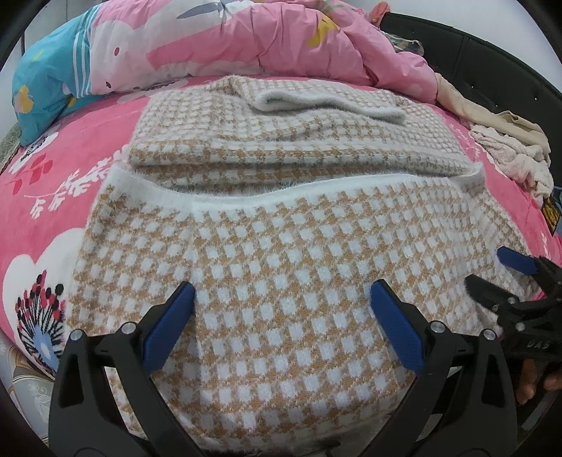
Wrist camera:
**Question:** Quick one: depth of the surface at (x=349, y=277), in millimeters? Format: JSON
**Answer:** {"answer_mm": 108}

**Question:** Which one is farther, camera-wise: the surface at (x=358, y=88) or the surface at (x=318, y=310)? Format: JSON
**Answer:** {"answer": "surface at (x=358, y=88)"}

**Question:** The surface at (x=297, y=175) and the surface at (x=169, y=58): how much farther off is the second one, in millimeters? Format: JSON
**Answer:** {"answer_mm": 161}

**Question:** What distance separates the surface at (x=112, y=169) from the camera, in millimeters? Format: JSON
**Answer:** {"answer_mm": 116}

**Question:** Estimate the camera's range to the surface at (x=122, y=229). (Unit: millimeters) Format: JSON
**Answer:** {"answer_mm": 115}

